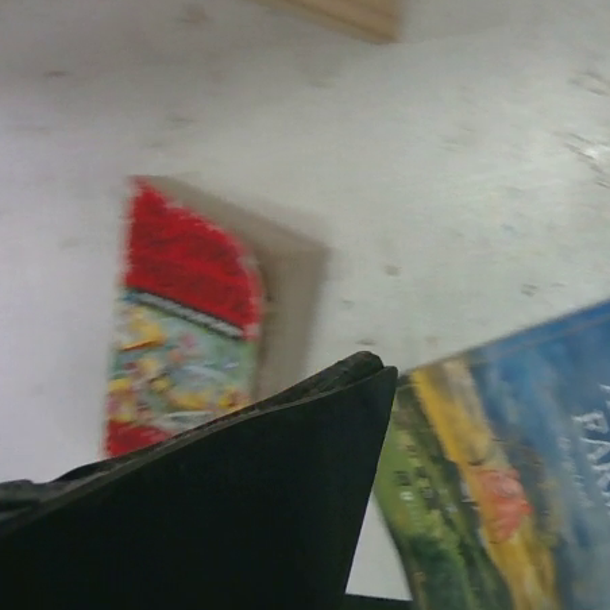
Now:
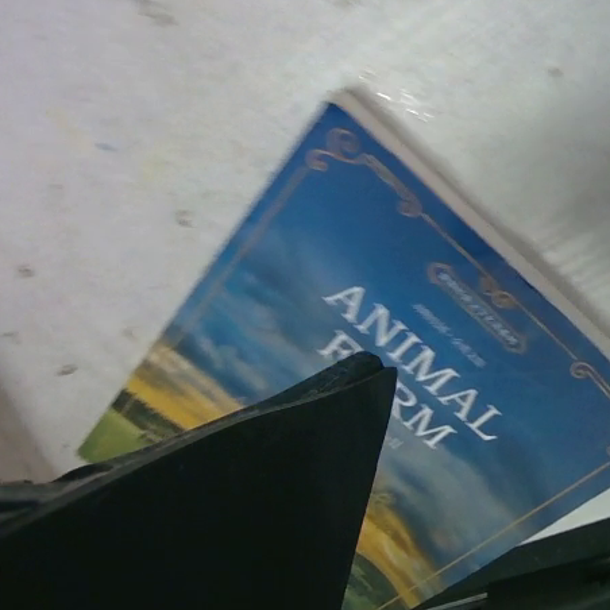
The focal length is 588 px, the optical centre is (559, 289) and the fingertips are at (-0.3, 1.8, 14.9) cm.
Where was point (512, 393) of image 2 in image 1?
out of view
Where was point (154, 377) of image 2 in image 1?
[438, 378]
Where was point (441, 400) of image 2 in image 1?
out of view
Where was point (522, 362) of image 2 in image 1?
out of view
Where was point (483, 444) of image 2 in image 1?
out of view
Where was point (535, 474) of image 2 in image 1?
out of view
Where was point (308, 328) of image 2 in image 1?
[576, 398]
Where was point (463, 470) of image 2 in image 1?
out of view
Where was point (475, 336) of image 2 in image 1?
out of view
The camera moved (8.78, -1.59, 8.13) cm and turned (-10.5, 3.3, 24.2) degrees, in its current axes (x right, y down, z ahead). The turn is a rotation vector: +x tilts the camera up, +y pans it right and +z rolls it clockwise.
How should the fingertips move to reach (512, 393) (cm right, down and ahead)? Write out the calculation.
Same point in image 1: out of view, so can't triangulate
Depth ~ 19.5 cm
Right of the camera = (x - centre x) * depth / focal length = (512 - 559) * 19.5 / 588 = -1.6 cm
Down from the camera = (y - centre y) * depth / focal length = (393 - 289) * 19.5 / 588 = 3.4 cm
Offset = (right, down, depth) - fingertips = (-1.6, 3.4, 19.5) - (-0.3, 1.8, 14.9) = (-1.3, 1.6, 4.6) cm
If I closed now, would that point be between the fingertips? no
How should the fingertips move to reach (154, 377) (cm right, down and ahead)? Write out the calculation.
Same point in image 1: (438, 378)
Lens distortion: small
With the camera's turn undone = (438, 378) rotated by (10.5, -3.3, -24.2) degrees = (430, 322)
Shift in x = 430 - 154 = 276 px
Pixels from centre = 430 - 559 = -129 px
Depth = (focal length * move right - pixels from centre * move ahead) / shift = (588 * 8.78 - (-129) * 8.13) / 276 = (5162.64 - (-1048.77)) / 276 = 6211.41 / 276 = 22.5 cm
Right of the camera ~ -15.7 cm
Down from the camera ~ 3.4 cm
Offset = (right, down, depth) - fingertips = (-15.7, 3.4, 22.5) - (-0.3, 1.8, 14.9) = (-15.4, 1.6, 7.6) cm
If I closed now, would that point be between the fingertips? no
